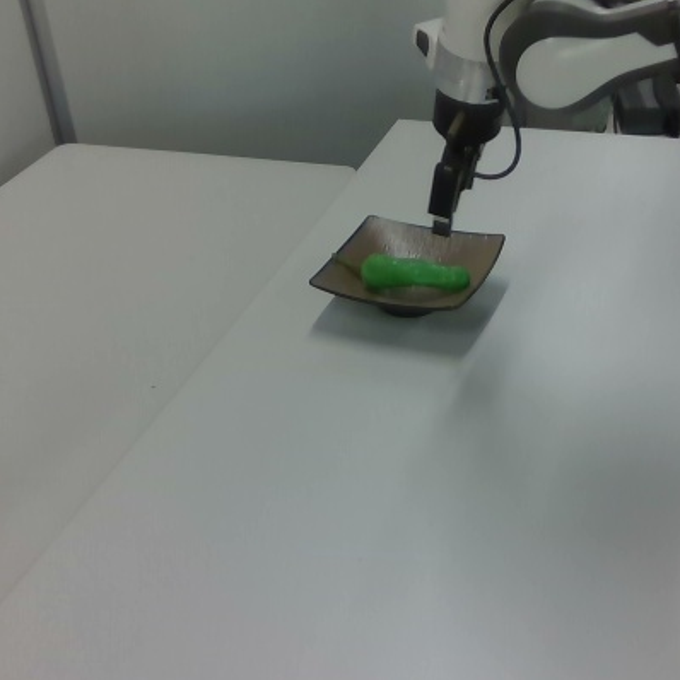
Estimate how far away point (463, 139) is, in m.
1.097
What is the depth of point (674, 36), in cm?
86.9
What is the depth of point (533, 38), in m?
0.901
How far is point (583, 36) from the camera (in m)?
0.888
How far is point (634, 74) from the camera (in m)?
0.900
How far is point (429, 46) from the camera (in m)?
1.080
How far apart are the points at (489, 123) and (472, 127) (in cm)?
1.9
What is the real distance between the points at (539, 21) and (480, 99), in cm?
15.8
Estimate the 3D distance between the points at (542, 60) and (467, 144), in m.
0.204
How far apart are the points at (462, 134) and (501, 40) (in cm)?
11.4
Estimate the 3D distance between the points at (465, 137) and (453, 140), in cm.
1.4
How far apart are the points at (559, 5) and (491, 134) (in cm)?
20.7
